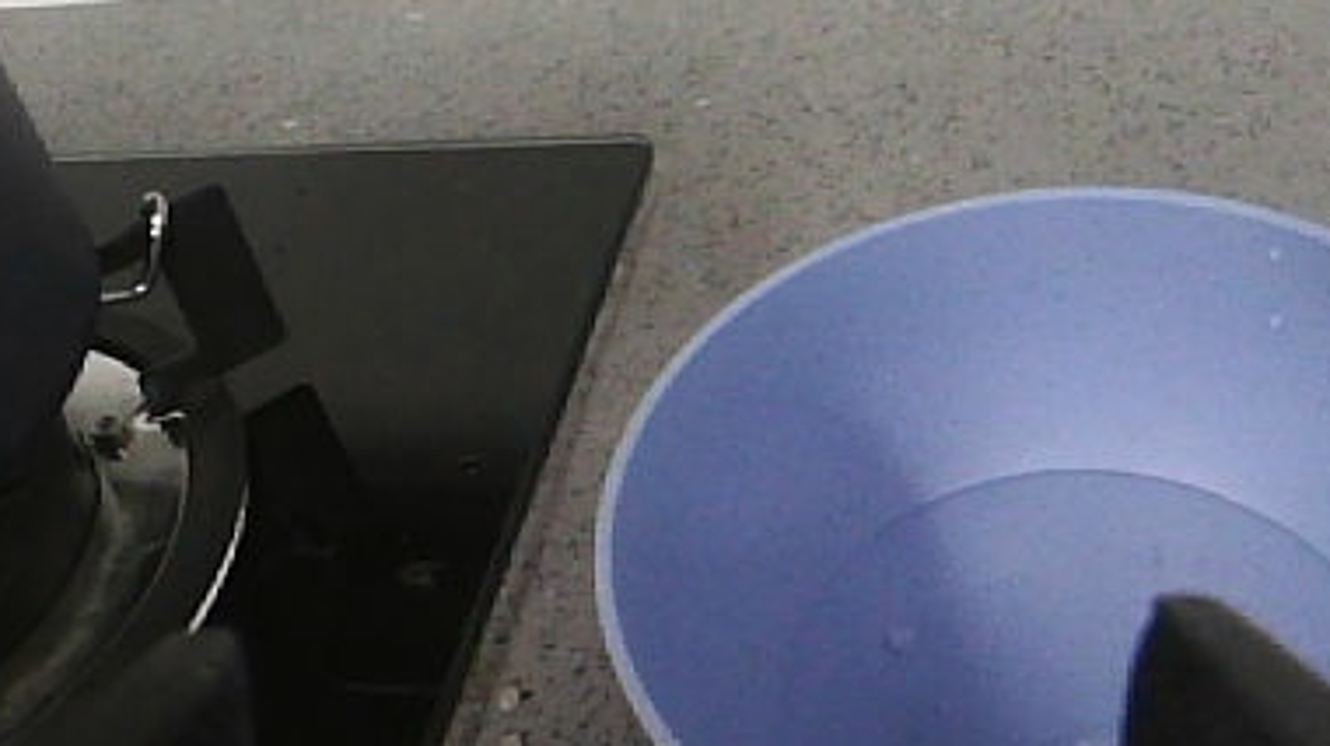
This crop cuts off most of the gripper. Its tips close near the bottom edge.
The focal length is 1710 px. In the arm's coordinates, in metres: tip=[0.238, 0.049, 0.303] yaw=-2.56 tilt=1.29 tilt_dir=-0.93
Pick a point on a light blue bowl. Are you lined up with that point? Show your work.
Light blue bowl: pixel (911, 492)
Spot straight below the gripper: below the image
Error right in the image ≈ 0.013 m
Error up in the image ≈ 0.170 m
Image right, in the arm's axes = (cos(yaw), sin(yaw)) = (cos(-2.56), sin(-2.56)) = (-0.836, -0.549)
Image up, in the arm's axes = (-sin(yaw), cos(yaw)) = (0.549, -0.836)
Move = error right × image right + error up × image up = 0.013 × (-0.836, -0.549) + 0.170 × (0.549, -0.836) = (0.082, -0.149) m
Goal = tip + move = (0.238, 0.049) + (0.082, -0.149) = (0.320, -0.100) m
Length of the move = √(0.082² + (-0.149)²) = 0.170 m
Lined up (within 0.02 m)? 0.170 ≥ 0.02, so no
